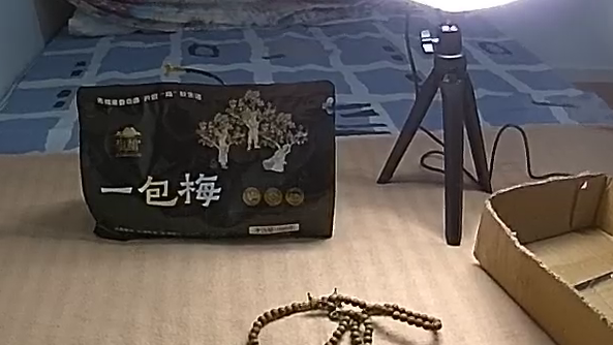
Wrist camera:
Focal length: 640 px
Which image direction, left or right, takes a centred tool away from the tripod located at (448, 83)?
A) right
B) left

B

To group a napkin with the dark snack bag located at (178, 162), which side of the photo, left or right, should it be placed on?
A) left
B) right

A

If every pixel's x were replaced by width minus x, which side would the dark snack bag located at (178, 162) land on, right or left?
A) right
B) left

A

